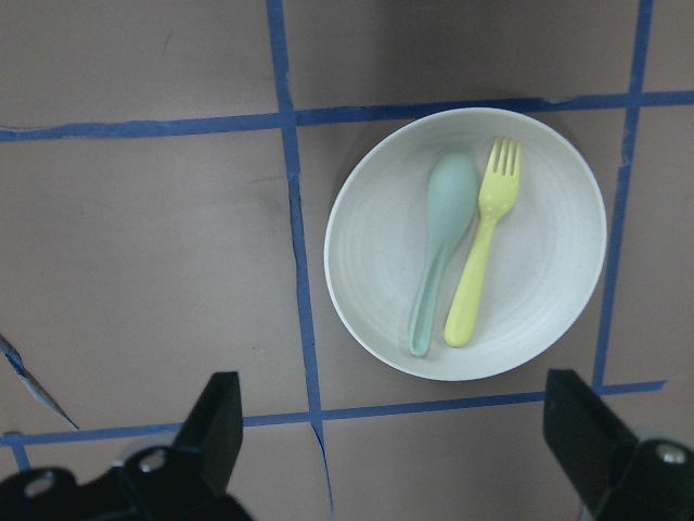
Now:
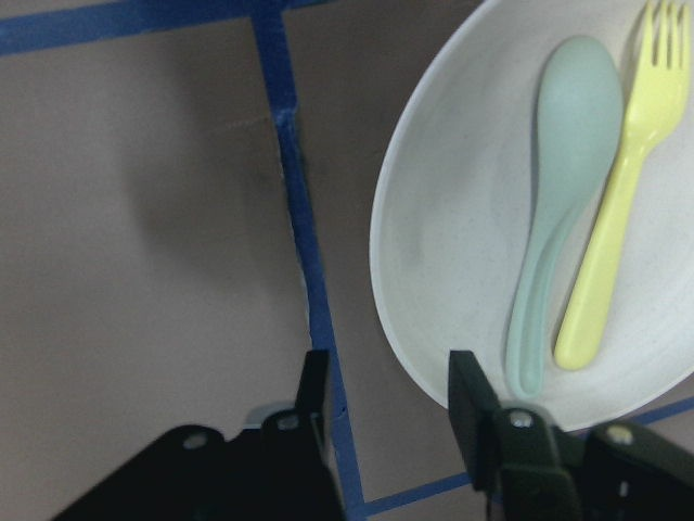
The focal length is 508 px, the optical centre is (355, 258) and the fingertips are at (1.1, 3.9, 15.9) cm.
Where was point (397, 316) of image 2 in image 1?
[343, 293]
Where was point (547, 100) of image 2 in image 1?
[432, 184]
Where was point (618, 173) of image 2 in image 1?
[480, 229]
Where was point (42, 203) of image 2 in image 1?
[172, 204]
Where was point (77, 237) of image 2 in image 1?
[185, 222]
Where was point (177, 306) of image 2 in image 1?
[227, 266]
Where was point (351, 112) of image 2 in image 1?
[328, 178]
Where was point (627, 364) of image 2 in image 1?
[492, 349]
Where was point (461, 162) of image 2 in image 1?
[385, 210]
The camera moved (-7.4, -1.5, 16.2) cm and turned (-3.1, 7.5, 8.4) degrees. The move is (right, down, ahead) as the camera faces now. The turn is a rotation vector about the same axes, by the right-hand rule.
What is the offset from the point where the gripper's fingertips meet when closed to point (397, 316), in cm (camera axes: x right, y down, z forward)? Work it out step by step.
Match in image 1: (343, 293)
Lens distortion: small
Without the rotation = (343, 293) rotated by (3.1, -7.5, -8.4) degrees = (280, 272)
Shift in x = 280 - 397 = -117 px
Pixels from centre = 280 - 355 = -75 px
Depth = (focal length · move right - pixels from centre · move ahead) / shift = (508 · (-7.4) - (-75) · 16.2) / (-117) = (-3759.2 - (-1215)) / (-117) = -2544.2 / (-117) = 21.7 cm
Right of the camera = (x - centre x) · depth / focal length = (397 - 355) · 21.7 / 508 = 1.8 cm
Down from the camera = (y - centre y) · depth / focal length = (316 - 258) · 21.7 / 508 = 2.5 cm
From the fingertips = (right, down, depth) - fingertips = (1.8, 2.5, 21.7) - (1.1, 3.9, 15.9) = (0.7, -1.4, 5.8) cm
Between the fingers? no
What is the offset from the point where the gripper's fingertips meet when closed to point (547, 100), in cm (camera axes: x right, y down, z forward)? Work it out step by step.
Match in image 1: (432, 184)
Lens distortion: small
Without the rotation = (432, 184) rotated by (3.1, -7.5, -8.4) degrees = (352, 151)
Shift in x = 352 - 547 = -195 px
Pixels from centre = 352 - 355 = -3 px
Depth = (focal length · move right - pixels from centre · move ahead) / shift = (508 · (-7.4) - (-3) · 16.2) / (-195) = (-3759.2 - (-48.6)) / (-195) = -3710.6 / (-195) = 19.0 cm
Right of the camera = (x - centre x) · depth / focal length = (547 - 355) · 19.0 / 508 = 7.2 cm
Down from the camera = (y - centre y) · depth / focal length = (100 - 258) · 19.0 / 508 = -5.9 cm
From the fingertips = (right, down, depth) - fingertips = (7.2, -5.9, 19.0) - (1.1, 3.9, 15.9) = (6.1, -9.8, 3.1) cm
Between the fingers? no
